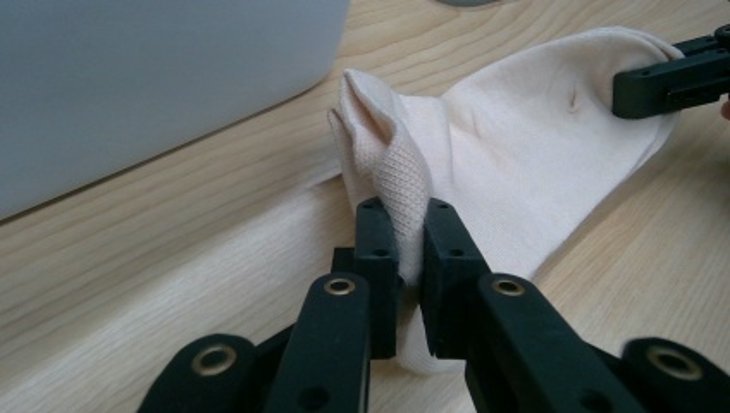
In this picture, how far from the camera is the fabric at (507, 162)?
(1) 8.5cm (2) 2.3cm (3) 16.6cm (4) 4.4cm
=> (3) 16.6cm
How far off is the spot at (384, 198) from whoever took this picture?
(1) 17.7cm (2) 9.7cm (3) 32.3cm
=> (2) 9.7cm
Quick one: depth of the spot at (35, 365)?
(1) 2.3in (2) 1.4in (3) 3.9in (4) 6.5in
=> (3) 3.9in
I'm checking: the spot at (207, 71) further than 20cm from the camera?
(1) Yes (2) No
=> (2) No
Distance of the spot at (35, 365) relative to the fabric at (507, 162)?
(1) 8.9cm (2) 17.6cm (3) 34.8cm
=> (2) 17.6cm
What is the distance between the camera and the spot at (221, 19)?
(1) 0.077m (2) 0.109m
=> (2) 0.109m
